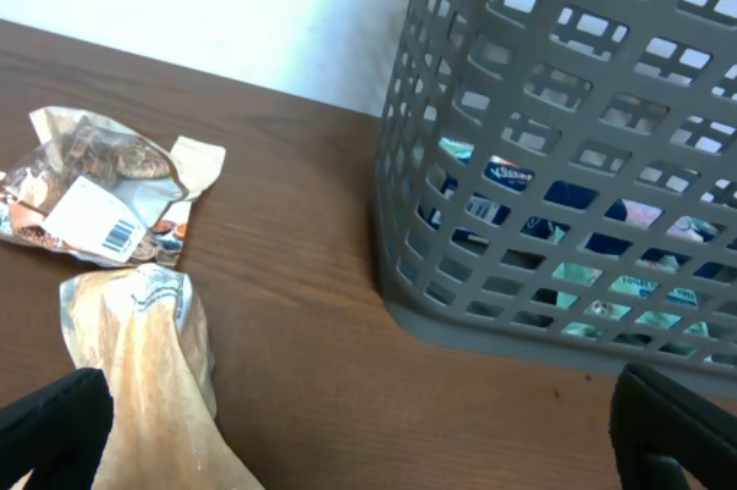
I'm trying to tell which is farther from the camera, the pale tan packet seen at 131,310 or the barcode label seen at 90,221. the barcode label
The barcode label seen at 90,221 — how wide is it in reality? (in cm) 4.8 cm
